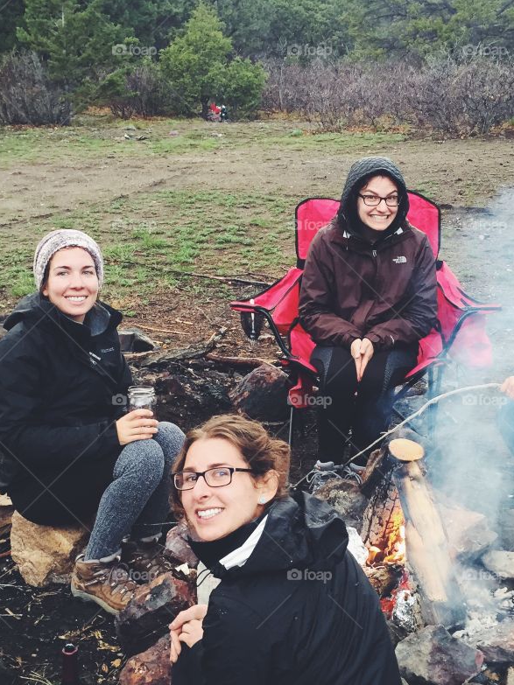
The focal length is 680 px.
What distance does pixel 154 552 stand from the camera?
2.88 meters

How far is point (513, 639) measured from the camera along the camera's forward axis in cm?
223

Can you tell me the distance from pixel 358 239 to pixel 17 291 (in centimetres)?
301

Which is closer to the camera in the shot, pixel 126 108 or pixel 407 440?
pixel 407 440

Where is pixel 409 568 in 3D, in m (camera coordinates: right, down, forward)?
(0.57, 0.85, 2.53)

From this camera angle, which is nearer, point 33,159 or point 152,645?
point 152,645

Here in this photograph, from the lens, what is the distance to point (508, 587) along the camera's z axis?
2.55 meters

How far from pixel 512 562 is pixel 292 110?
16.7 meters

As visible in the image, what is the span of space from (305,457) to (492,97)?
11.0m

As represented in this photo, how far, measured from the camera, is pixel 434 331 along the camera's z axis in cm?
375

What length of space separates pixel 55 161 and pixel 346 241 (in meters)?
8.73

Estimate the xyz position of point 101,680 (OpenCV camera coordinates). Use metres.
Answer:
(-0.54, 1.17, 2.38)

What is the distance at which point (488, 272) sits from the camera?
577 centimetres

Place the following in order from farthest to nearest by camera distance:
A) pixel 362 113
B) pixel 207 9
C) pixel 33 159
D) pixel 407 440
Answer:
pixel 207 9 > pixel 362 113 > pixel 33 159 > pixel 407 440

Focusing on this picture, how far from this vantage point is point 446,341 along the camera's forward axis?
3.71 meters

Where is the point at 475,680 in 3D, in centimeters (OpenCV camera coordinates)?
(71, 110, 217)

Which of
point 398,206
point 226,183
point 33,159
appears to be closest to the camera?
point 398,206

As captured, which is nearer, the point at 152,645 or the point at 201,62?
the point at 152,645

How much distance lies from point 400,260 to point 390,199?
321 mm

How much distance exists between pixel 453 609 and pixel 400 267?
1781mm

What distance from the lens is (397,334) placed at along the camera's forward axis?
11.3ft

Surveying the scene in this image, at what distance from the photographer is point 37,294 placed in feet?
8.92

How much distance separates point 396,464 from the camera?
2.84 m
